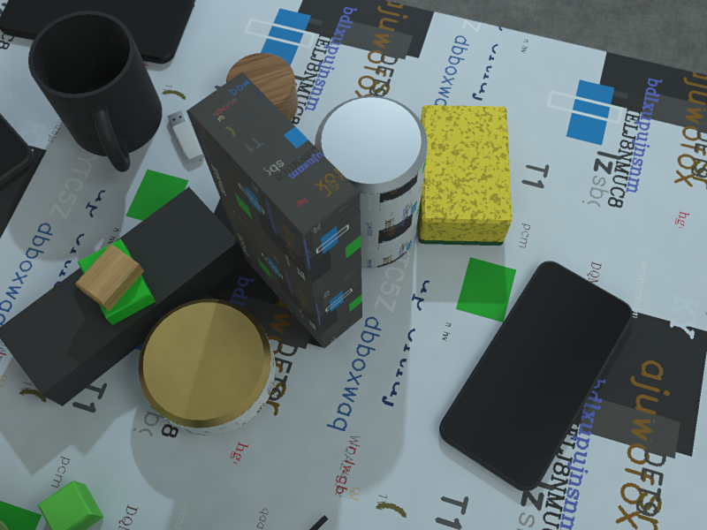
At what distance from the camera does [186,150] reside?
0.57m

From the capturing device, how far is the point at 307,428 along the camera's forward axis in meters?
0.50

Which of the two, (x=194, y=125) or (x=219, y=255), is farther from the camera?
(x=219, y=255)

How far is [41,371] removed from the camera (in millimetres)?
483

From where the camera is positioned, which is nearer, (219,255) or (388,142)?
(388,142)

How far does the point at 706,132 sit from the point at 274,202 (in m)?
0.39

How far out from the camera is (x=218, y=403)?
47.4 centimetres

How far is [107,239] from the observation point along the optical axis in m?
0.56

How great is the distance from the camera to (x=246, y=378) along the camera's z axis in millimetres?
479

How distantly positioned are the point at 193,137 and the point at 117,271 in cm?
14.7

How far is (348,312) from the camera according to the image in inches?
19.52

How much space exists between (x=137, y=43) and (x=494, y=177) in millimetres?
307

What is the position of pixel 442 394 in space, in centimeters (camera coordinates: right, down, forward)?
(5.9, 8.6, 50.9)

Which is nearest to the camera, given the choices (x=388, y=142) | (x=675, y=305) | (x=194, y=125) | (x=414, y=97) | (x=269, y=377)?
(x=194, y=125)

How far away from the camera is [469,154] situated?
20.94 inches

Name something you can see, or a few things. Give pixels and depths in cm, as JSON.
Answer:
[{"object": "sponge", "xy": [466, 176], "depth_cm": 52.5}, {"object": "box", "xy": [285, 206], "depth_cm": 35.4}]

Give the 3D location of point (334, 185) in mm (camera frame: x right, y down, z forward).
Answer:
(-9, -37, 357)

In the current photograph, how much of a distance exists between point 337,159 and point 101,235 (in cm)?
21.5
